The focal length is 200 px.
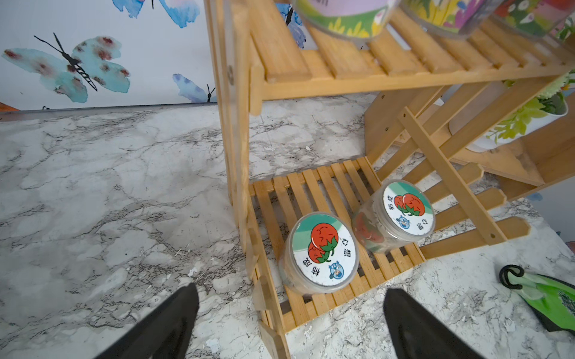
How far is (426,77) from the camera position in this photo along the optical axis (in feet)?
0.354

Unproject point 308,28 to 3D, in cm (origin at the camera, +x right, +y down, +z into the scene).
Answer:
(0.9, -7.2, 10.1)

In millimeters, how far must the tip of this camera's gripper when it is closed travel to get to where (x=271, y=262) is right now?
222

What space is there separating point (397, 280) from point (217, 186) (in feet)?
1.121

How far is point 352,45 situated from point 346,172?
31.9 cm

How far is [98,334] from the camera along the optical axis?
0.768 ft

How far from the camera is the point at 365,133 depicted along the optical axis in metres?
0.481

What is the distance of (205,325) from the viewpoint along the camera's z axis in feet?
0.847

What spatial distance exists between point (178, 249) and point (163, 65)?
1.020 ft

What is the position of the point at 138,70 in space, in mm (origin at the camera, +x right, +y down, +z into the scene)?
(-274, -190, 364)

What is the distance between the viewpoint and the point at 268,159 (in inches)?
15.67

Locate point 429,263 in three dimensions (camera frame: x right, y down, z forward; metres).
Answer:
(0.252, 0.137, 0.366)

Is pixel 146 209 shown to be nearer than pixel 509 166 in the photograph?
Yes

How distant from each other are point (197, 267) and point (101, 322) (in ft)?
0.372

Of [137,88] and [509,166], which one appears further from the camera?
[509,166]

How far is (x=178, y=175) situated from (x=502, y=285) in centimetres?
62.2

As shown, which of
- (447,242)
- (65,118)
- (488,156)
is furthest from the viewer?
(488,156)

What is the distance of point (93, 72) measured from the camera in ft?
1.129

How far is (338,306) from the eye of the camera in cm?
30.2

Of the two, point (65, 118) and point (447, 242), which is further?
point (65, 118)

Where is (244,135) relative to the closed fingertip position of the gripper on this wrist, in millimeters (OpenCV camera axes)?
(-22, -72, 0)

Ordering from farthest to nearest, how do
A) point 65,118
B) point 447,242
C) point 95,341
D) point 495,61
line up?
1. point 65,118
2. point 447,242
3. point 95,341
4. point 495,61

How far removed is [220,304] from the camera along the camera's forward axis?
0.273 metres

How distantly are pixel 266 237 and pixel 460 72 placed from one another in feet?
0.934

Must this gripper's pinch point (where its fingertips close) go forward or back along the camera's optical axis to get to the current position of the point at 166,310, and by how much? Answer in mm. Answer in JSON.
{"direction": "back", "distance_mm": 19}

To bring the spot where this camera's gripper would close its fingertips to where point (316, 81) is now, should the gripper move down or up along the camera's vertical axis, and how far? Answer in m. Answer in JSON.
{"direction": "up", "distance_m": 0.090}

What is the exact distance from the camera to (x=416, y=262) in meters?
0.338
